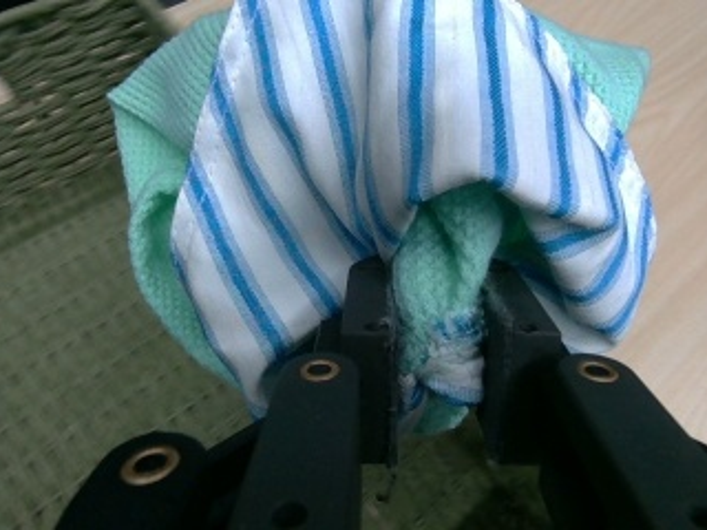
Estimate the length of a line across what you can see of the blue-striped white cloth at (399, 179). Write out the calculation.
Actual size ≈ 8.4 cm
Opposite edges: (174, 221), (621, 138)
Size in the image = √((621 - 174)² + (221 - 138)²) = 455 px
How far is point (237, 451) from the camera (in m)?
0.066
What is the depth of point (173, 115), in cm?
10.4
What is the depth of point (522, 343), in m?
0.077
